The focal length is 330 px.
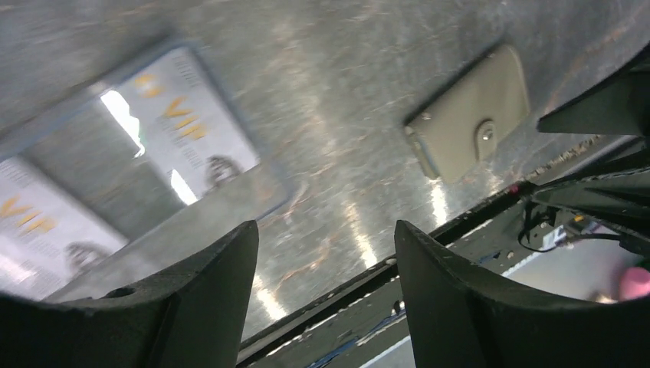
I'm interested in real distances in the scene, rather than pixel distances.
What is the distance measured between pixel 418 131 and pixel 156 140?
0.185 meters

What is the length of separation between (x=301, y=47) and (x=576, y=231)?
19.04 inches

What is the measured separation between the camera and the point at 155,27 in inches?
6.95

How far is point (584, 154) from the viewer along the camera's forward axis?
1.321ft

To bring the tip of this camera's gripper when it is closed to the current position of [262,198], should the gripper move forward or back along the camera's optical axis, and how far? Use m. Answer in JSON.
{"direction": "forward", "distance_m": 0.102}

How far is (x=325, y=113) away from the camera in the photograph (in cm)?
24.0

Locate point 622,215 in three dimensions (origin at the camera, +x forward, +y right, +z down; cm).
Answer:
(22.9, 20.4, 2.1)

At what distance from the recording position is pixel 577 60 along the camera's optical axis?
0.319 metres

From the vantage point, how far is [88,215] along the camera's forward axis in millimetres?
204

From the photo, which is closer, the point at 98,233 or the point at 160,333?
the point at 160,333

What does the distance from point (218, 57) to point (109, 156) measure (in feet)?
0.286

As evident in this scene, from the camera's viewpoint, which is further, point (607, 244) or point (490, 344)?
point (607, 244)

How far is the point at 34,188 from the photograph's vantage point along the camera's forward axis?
18.4 centimetres

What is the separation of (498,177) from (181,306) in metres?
0.356

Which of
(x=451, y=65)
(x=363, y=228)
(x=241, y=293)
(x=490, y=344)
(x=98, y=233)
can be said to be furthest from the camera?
(x=363, y=228)

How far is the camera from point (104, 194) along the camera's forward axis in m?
0.204

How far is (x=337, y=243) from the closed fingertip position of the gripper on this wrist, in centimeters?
15.9

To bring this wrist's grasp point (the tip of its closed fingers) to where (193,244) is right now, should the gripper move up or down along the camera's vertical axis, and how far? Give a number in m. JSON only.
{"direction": "down", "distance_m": 0.025}

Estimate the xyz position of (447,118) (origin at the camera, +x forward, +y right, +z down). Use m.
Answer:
(0.264, 0.093, -0.053)

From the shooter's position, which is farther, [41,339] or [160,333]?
[160,333]

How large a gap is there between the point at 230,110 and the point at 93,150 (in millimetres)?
81

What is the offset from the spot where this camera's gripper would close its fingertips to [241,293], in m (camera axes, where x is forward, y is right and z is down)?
(-0.030, -0.030, 0.021)

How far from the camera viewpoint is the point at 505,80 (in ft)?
0.882

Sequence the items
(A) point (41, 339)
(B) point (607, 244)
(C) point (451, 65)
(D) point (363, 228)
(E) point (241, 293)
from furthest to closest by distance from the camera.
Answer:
(B) point (607, 244)
(D) point (363, 228)
(C) point (451, 65)
(E) point (241, 293)
(A) point (41, 339)

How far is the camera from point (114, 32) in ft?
0.559

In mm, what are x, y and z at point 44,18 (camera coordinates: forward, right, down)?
(158, -137, -80)

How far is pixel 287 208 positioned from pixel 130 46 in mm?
147
